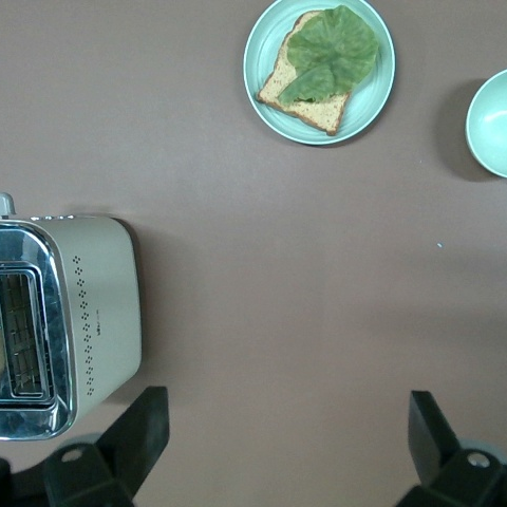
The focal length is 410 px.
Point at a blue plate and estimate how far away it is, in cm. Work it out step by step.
Location: (275, 23)
Opposite edges: (244, 72), (394, 72)
Apparent size = 394 − 244 = 150 px
Physical size ≈ 19.9 cm
Distance = focal length × physical size / apparent size = 410 × 19.9 / 150 = 54.4 cm
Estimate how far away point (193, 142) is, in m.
0.575
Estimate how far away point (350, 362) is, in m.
0.597
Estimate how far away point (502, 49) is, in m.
0.534
